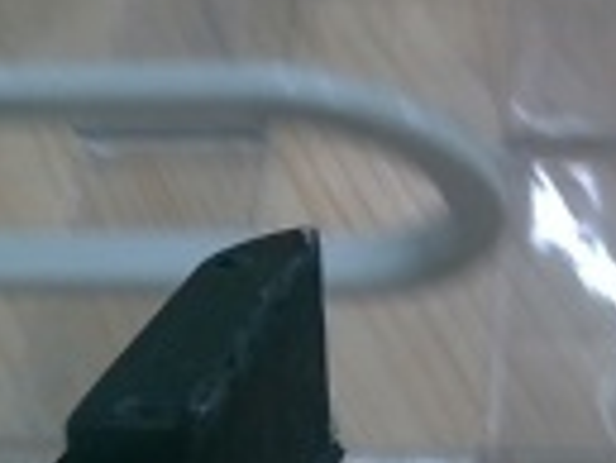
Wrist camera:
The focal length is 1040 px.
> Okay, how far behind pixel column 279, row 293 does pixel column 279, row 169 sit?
6.4 inches.
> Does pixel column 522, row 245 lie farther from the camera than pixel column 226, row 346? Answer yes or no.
Yes.
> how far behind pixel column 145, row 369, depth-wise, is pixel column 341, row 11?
7.6 inches.
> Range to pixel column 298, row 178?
9.7 inches.
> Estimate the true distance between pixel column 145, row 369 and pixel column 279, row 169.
6.9 inches.
